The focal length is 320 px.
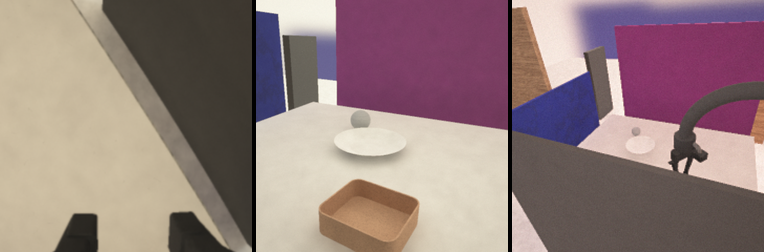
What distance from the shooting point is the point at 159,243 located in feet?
1.022

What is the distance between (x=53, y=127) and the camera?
0.965 feet

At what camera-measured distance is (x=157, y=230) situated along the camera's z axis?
1.017 feet

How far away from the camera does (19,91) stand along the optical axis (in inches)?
11.37

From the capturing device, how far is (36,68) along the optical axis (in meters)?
0.289

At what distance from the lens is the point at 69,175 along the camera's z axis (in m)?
0.299

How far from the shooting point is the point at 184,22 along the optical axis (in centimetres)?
45.8

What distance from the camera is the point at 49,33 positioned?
287 mm
